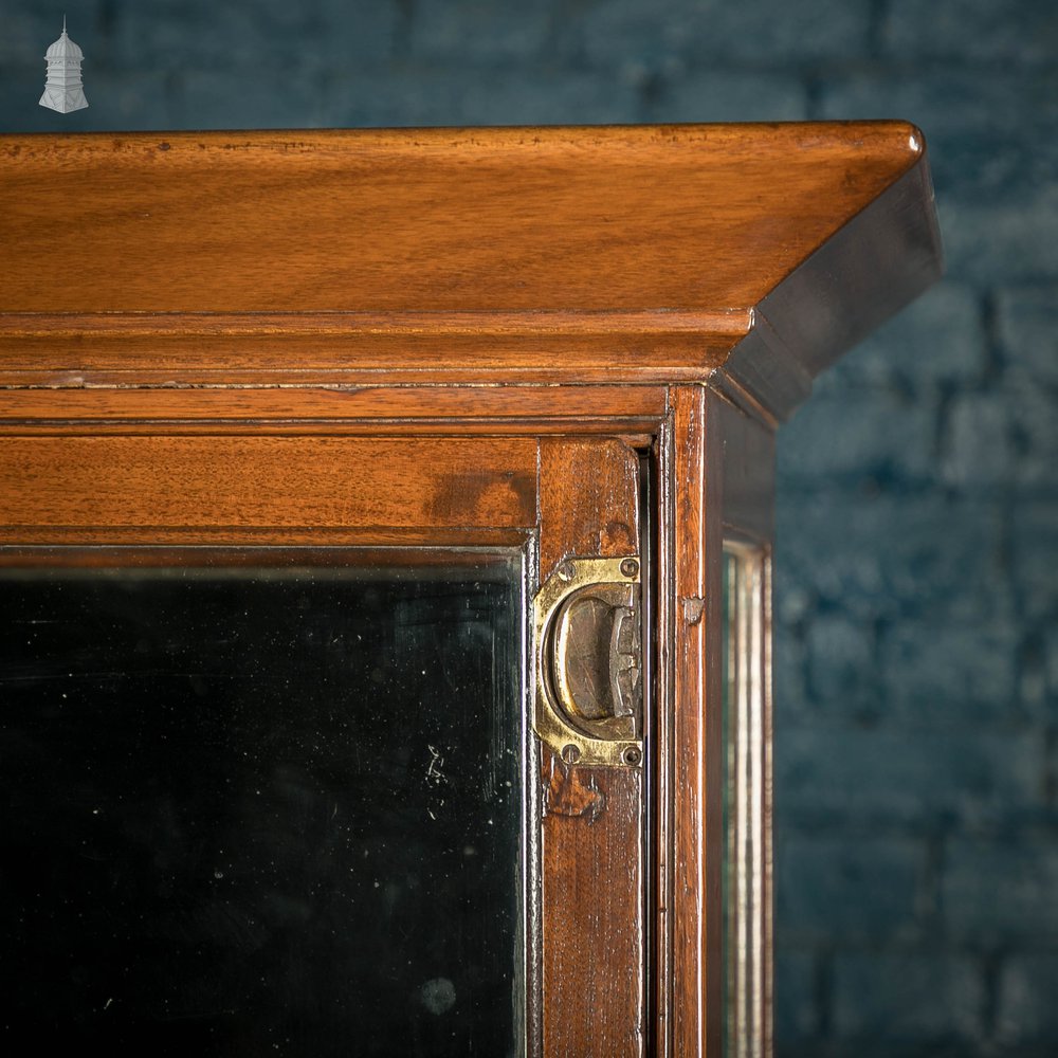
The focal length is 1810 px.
please estimate depth for the brass handle plate at (590, 661)
Give it in inches. Answer in JSON.

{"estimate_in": 22.5}

Looking at the picture, what's the actual width of the brass handle plate at (590, 661) (inches)? Answer in JSON.

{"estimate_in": 1.3}

How long is the brass handle plate at (590, 661) from one end to the other (inches)? Answer in JSON.

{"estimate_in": 2.5}

